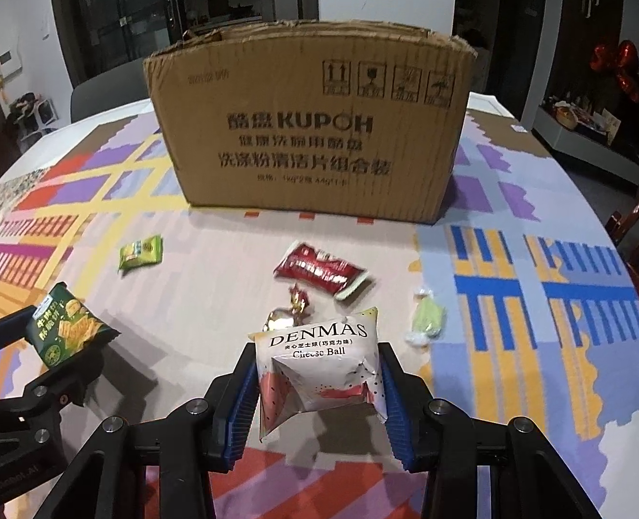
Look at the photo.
(1) Measure how far the surface at (281, 96) and the pale green candy at (429, 320) are from each other. Answer in cm.
Solution: 17.4
(2) Seen from the camera, which is farther off, the surface at (505, 113) or the red packet at (318, 269)?
Solution: surface at (505, 113)
(3) Give me the direct distance from the red packet at (318, 269) to the brown cardboard box at (313, 131). Answer in cm.
Solution: 9.5
(4) Please give distance of the surface at (481, 148) from the surface at (505, 113). Answer in cm.
Solution: 25.2
(5) What distance separates the pale green candy at (429, 320) from the camera? Answer in cm.
Solution: 17.8
